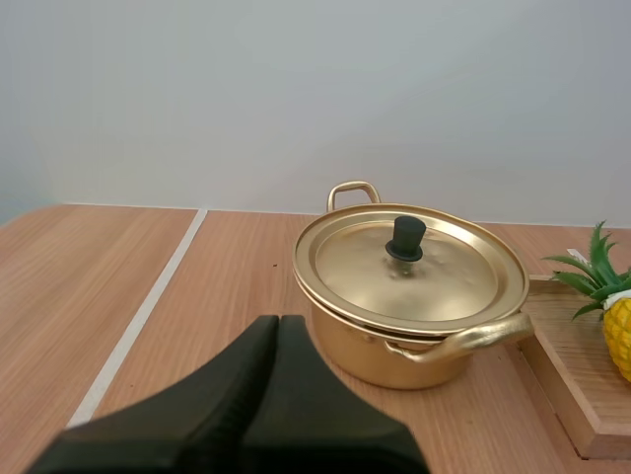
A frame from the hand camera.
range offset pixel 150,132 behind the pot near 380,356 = 200 mm
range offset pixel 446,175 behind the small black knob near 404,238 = 196 mm
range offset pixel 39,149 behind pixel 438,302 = 213 mm
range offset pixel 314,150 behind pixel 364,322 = 228 mm
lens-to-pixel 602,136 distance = 440 mm
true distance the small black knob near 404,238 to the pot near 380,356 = 83 mm
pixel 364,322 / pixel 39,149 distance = 459 mm
